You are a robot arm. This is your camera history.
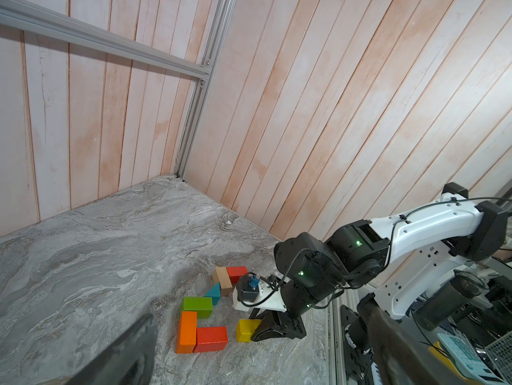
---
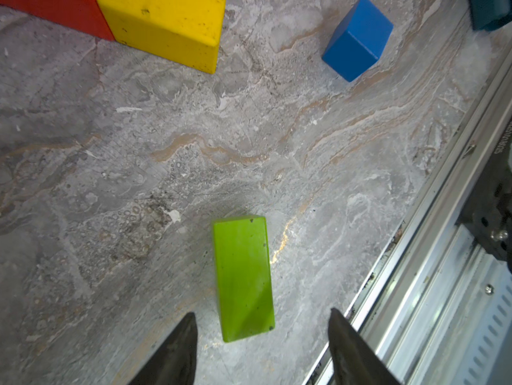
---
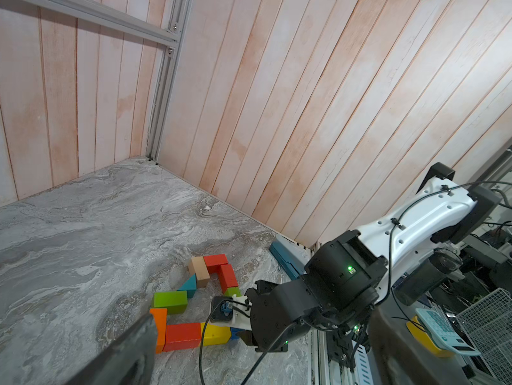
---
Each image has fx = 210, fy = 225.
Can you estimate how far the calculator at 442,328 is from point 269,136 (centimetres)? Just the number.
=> 79.8
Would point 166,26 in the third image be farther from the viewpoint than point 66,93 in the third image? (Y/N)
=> Y
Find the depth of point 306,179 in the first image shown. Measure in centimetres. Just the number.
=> 79.7
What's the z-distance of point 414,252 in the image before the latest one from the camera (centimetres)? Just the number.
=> 18.6
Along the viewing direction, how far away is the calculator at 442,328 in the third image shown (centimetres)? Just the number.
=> 65.1
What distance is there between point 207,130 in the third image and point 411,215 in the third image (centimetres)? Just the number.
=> 66.2
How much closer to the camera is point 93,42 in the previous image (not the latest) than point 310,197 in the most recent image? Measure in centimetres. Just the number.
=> 66.7
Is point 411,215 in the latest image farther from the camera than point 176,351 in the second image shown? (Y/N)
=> Y
